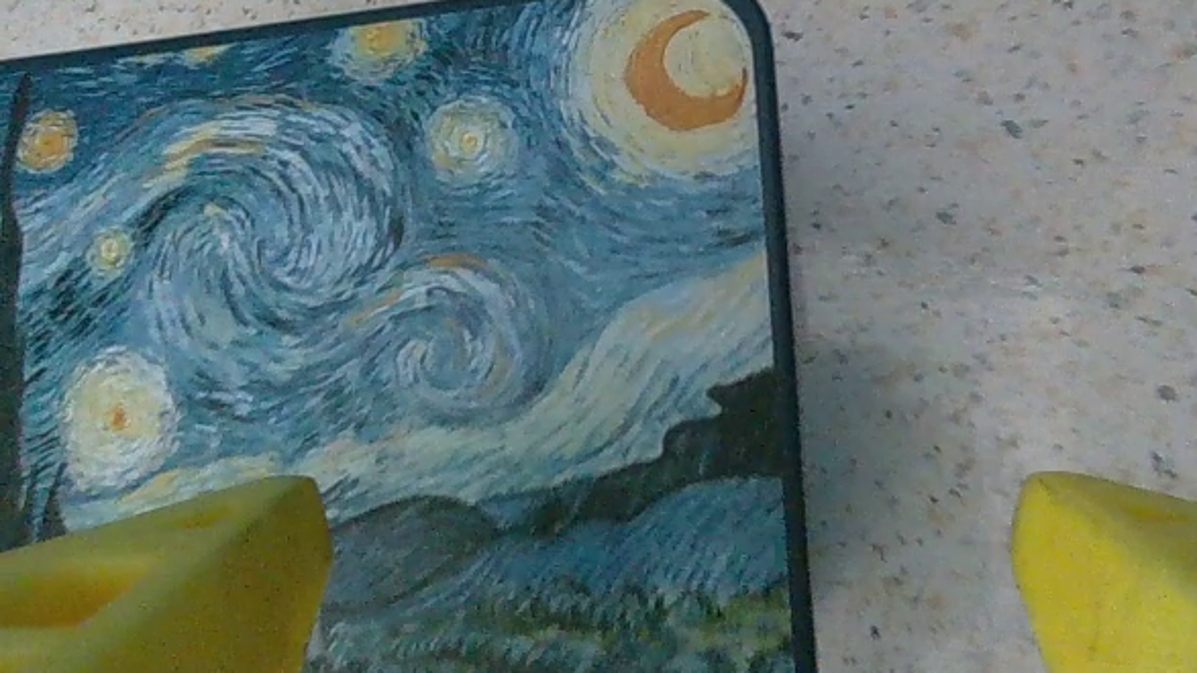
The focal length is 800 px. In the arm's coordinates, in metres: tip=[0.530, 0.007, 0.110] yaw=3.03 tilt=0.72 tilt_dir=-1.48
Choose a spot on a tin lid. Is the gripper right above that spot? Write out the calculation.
Tin lid: pixel (408, 311)
Where the gripper would land: (692, 497)
Offset right in the picture ≈ -0.044 m
Offset up in the picture ≈ 0.027 m
Picture right, in the arm's axes = (cos(yaw), sin(yaw)) = (cos(3.03), sin(3.03)) = (-0.994, 0.111)
Picture up, in the arm's axes = (-sin(yaw), cos(yaw)) = (-0.111, -0.994)
Move = offset right × picture right + offset up × picture up = -0.044 × (-0.994, 0.111) + 0.027 × (-0.111, -0.994) = (0.041, -0.032) m
New position = tip + move = (0.530, 0.007) + (0.041, -0.032) = (0.571, -0.025) m
Distance to move = √(0.041² + (-0.032)²) = 0.052 m
Lined up (within 0.02 m)? 0.052 ≥ 0.02, so no
